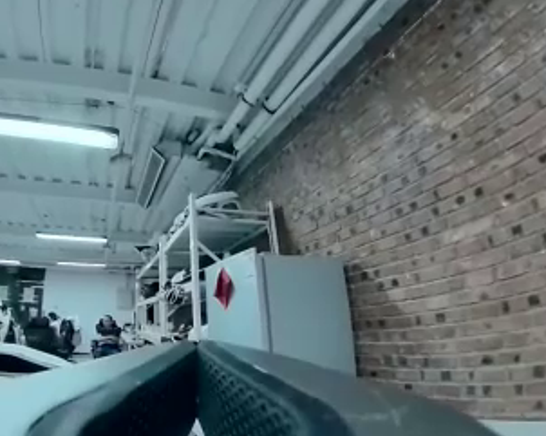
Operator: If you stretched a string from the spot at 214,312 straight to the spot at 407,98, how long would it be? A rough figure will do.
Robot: Approx. 55 inches
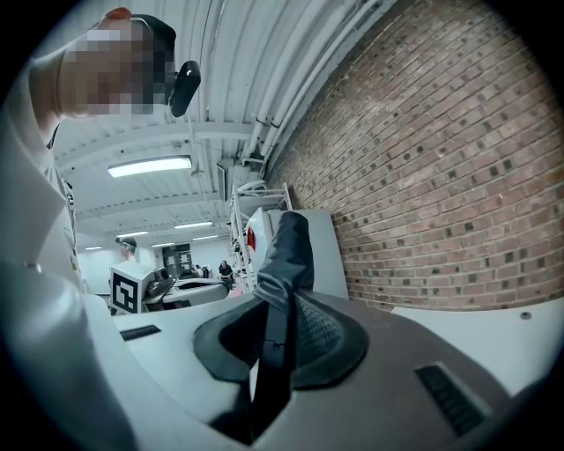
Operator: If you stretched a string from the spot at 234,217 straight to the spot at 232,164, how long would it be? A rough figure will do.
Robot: Approx. 34 inches
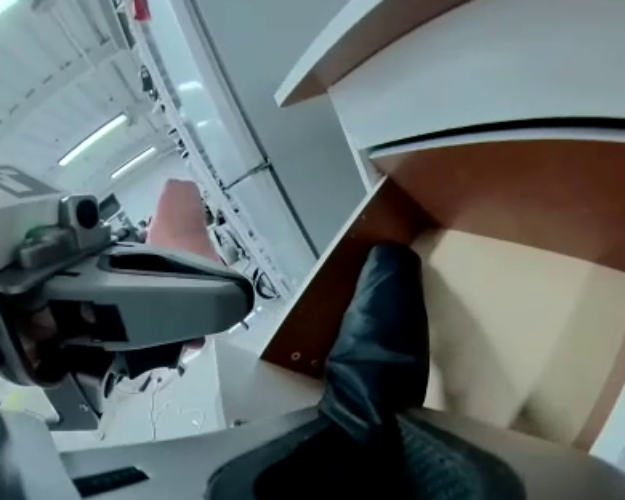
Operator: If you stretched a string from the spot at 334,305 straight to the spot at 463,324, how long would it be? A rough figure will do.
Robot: Approx. 6 inches
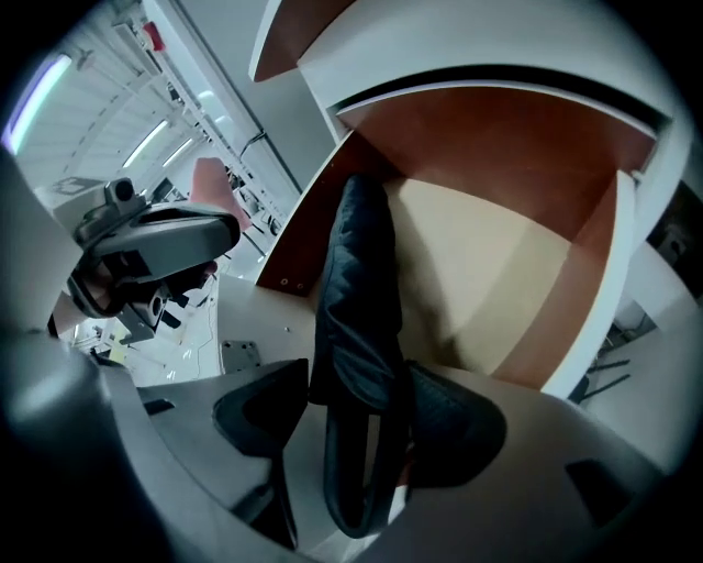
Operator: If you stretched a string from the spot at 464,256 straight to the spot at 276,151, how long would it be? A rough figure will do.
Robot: Approx. 22 inches
